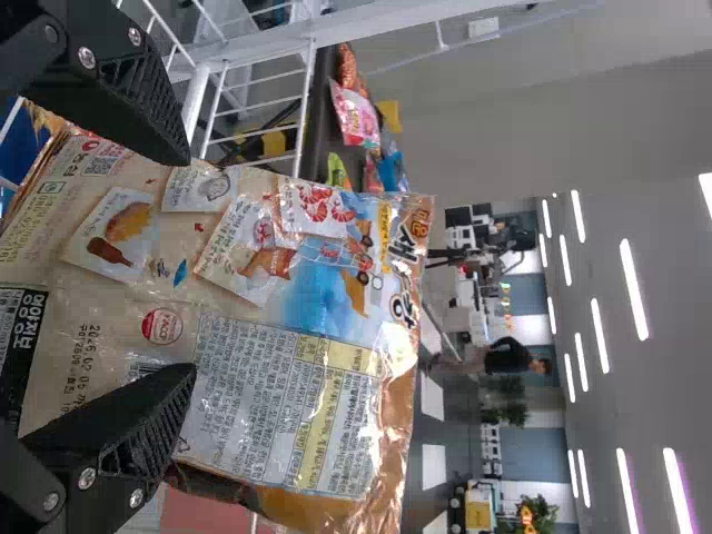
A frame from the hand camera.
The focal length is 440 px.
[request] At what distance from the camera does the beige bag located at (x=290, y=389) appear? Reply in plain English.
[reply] It's about 163mm away.
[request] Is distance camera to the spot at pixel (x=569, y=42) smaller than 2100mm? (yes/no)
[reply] Yes.
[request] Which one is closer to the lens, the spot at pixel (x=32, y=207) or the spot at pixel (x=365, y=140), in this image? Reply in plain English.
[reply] That would be the spot at pixel (x=32, y=207).
